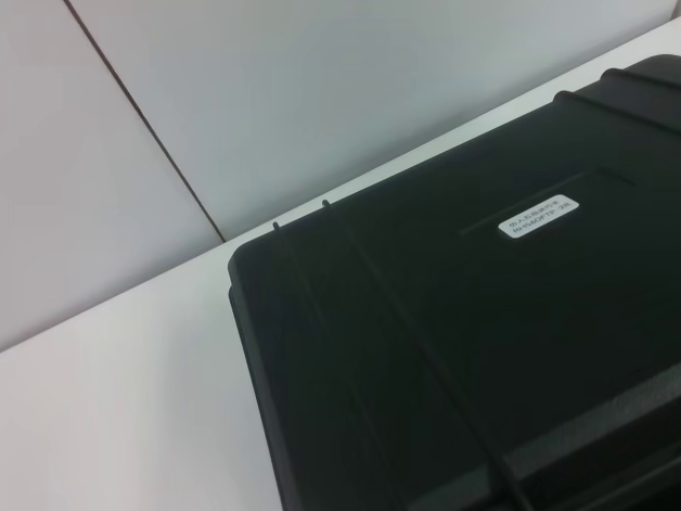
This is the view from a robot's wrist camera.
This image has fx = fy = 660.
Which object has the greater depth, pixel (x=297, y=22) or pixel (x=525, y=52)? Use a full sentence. As for pixel (x=297, y=22) and pixel (x=525, y=52), the farther away is pixel (x=525, y=52).
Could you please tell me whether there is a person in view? No, there is no person in view.
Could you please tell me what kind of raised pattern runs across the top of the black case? It has pairs of raised parallel ridges.
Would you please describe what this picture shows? A black hard case with a small white label on its lid sits on a white surface beside pale, smooth panels.
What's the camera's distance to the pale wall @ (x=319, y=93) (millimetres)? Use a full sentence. The depth of the pale wall @ (x=319, y=93) is 390 mm.
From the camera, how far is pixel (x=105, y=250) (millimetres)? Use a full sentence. The camera is separated from pixel (x=105, y=250) by 413 mm.
